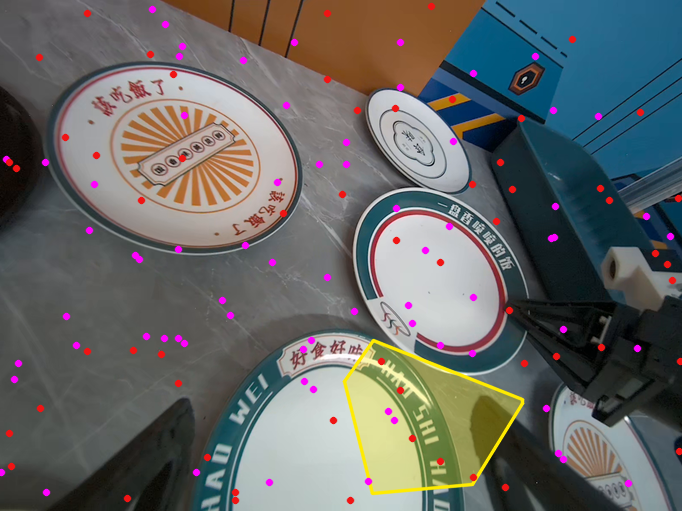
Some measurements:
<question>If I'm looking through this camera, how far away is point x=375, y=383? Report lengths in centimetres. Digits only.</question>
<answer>22.4</answer>
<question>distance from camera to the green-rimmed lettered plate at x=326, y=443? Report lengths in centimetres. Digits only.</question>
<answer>19.5</answer>
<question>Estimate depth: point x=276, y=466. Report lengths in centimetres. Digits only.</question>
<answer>17.6</answer>
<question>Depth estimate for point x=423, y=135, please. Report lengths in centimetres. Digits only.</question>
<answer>42.9</answer>
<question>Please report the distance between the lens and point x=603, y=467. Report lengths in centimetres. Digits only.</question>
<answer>30.7</answer>
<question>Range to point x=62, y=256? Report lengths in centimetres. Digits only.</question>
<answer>17.4</answer>
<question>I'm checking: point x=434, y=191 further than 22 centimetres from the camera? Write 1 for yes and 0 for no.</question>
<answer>1</answer>
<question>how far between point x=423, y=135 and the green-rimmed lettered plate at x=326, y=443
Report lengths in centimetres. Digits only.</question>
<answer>39.3</answer>
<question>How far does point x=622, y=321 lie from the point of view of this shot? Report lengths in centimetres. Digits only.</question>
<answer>22.7</answer>
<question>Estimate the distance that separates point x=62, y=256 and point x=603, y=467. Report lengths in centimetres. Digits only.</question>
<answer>51.0</answer>
